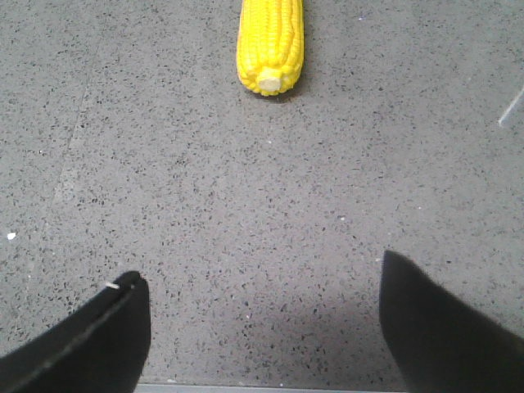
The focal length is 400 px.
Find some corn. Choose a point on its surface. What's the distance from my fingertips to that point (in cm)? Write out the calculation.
Where the fingertips would meet: pixel (269, 297), depth ≈ 11.7 cm
Corn: pixel (270, 44), depth ≈ 28.9 cm
Ahead = object depth - fingertip depth = 28.9 - 11.7 = 17.2 cm
Right of the fingertips ≈ 0.5 cm
Down from the fingertips ≈ -13.4 cm
Total distance = sqrt(ahead^2 + right^2 + down^2) = sqrt(17.2^2 + 0.5^2 + (-13.4)^2) = 21.8 cm
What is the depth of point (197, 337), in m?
0.237
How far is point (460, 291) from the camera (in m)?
0.250
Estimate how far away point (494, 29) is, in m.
0.356
